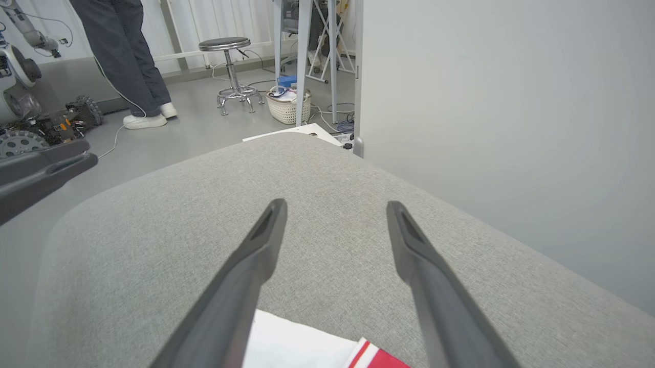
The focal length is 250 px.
point-to-point distance the surface at <451, 221>–the surface at <183, 285>:
323 mm
distance camera to the surface at <121, 154>:
1547 mm
camera depth of the surface at <172, 60>:
2608 mm
